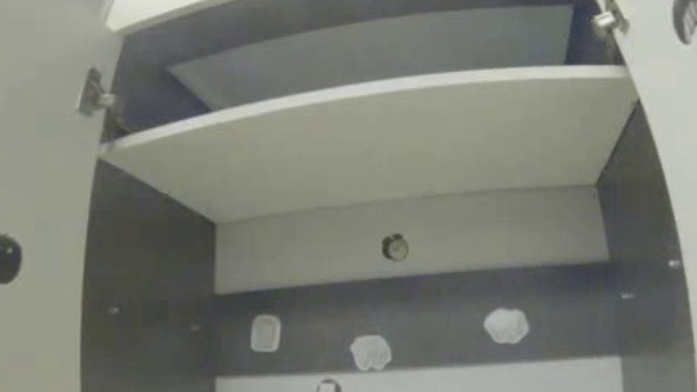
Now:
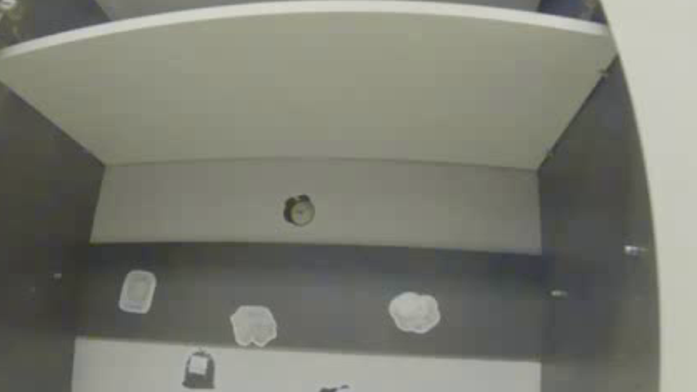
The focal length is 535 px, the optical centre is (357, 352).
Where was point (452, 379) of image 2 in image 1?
[545, 379]
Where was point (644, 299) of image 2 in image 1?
[683, 309]
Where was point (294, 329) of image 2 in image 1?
[405, 351]
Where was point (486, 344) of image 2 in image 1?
[571, 346]
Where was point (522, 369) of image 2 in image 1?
[605, 364]
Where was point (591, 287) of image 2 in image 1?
[651, 290]
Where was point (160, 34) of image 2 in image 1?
[253, 121]
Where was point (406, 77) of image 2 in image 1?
[467, 131]
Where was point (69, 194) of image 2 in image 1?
[190, 254]
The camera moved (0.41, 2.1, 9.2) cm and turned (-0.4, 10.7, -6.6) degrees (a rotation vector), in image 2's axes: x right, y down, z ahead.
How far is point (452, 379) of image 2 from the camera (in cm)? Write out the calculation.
In image 1: (545, 379)
Lens distortion: too large to triangulate
Estimated depth ≈ 54.0 cm
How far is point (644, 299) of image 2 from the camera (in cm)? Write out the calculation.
In image 1: (683, 309)
Lens distortion: too large to triangulate
Estimated depth ≈ 28.0 cm
